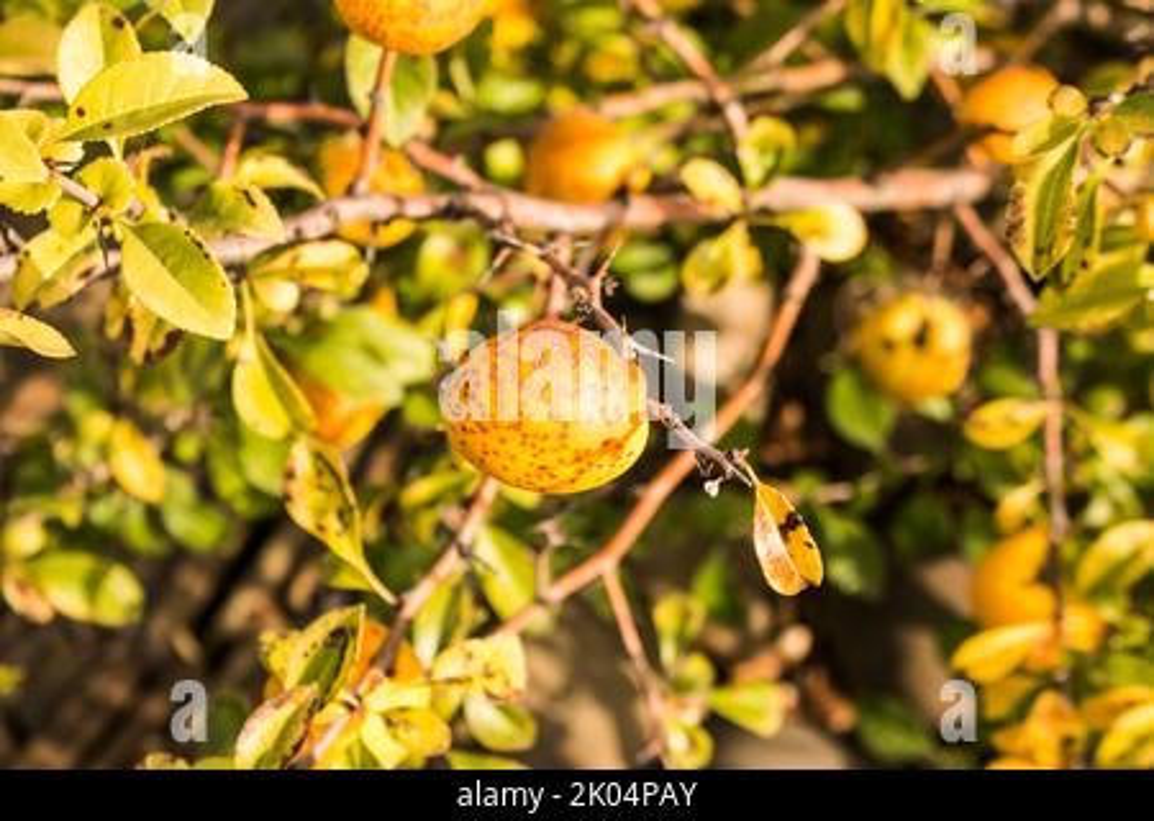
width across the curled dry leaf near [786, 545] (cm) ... 1.0
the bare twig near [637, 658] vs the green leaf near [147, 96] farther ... bare twig
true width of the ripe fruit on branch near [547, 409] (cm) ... 3.7
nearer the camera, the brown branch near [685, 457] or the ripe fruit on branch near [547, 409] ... ripe fruit on branch
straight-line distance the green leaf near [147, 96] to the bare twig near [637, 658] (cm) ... 18.4
